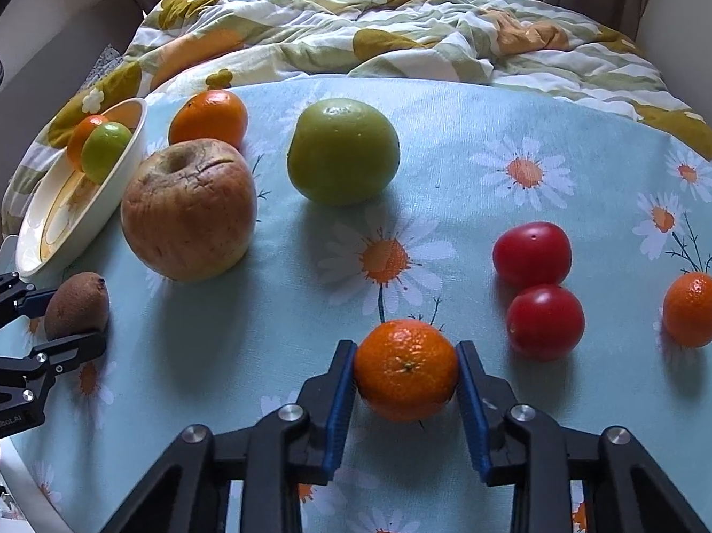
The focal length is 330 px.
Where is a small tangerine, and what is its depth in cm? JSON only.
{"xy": [406, 370], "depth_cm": 9.6}
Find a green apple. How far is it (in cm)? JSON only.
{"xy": [342, 151], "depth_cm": 13.4}
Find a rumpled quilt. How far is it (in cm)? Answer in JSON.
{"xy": [403, 28], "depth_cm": 64.8}
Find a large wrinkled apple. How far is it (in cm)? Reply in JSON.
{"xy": [189, 209], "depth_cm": 10.6}
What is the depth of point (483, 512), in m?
0.101
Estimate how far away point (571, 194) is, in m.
0.168
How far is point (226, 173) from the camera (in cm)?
11.9
